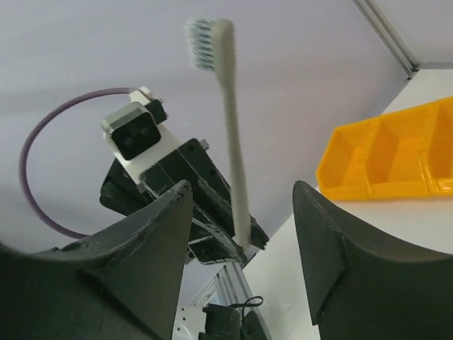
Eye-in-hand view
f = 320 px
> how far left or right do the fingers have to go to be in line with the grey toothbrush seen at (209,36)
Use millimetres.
left: 12
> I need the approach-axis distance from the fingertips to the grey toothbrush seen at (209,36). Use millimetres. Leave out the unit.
20
